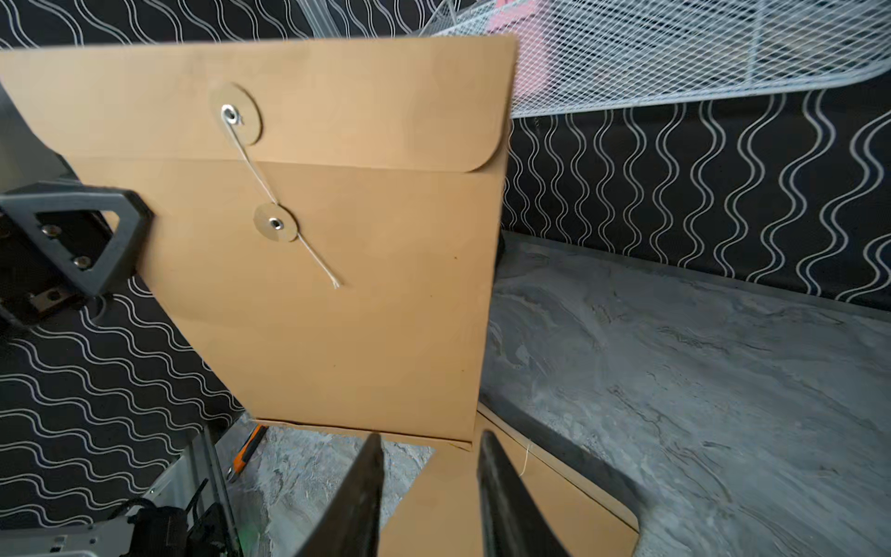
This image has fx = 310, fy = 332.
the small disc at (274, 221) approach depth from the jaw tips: 9.6 centimetres
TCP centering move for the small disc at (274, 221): 8.5 centimetres left; 3.7 centimetres up
